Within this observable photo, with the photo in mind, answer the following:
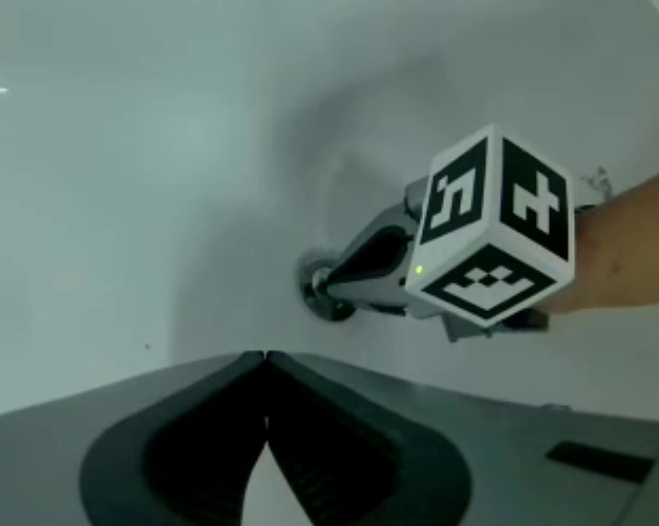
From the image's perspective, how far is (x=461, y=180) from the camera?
0.561ft

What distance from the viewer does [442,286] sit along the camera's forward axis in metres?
0.17

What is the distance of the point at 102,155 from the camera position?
0.22 metres

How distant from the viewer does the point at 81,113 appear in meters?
0.20

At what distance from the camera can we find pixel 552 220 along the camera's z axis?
0.15m

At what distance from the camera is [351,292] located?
0.876ft

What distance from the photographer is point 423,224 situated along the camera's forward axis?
19.0cm

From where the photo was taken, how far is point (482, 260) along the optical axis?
6.01 inches
